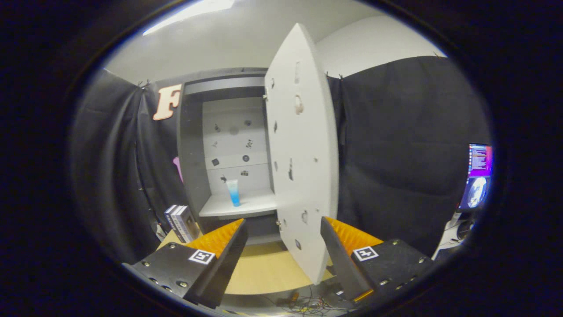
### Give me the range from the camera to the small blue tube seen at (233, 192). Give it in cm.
57.6 cm

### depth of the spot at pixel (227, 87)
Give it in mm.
511 mm

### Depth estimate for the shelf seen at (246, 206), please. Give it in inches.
22.8 in

